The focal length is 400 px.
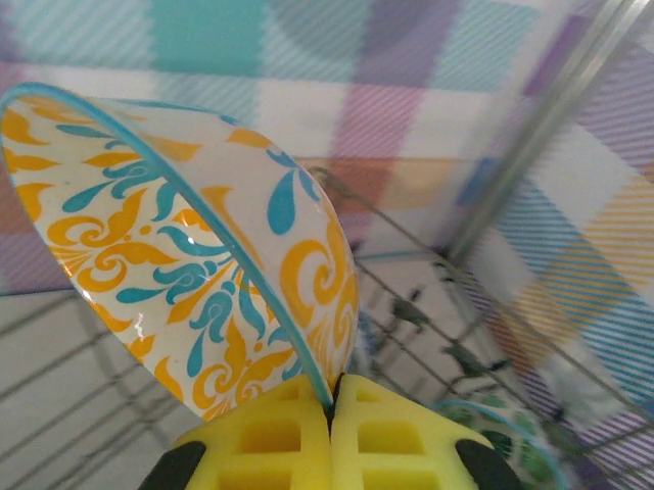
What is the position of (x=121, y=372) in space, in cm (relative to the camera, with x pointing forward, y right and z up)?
(40.3, -20.3, -12.7)

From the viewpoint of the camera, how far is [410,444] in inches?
2.75

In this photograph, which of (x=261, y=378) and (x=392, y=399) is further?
(x=261, y=378)

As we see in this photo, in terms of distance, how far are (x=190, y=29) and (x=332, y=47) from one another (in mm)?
120

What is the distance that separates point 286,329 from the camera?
70 mm

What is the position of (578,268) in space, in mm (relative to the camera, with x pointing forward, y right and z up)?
(472, 304, -27)

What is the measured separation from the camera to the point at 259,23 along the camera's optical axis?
319 mm

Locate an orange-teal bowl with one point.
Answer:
(194, 255)

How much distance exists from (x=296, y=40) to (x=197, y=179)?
318 millimetres

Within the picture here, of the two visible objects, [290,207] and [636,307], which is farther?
[636,307]

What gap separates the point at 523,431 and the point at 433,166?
0.319 metres

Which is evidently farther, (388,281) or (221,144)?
(388,281)

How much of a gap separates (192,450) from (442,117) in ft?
1.498

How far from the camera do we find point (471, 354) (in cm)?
40.9

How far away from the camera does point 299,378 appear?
0.088m

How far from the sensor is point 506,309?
577 millimetres

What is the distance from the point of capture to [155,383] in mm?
398

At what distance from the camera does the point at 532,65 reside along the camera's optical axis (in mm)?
434
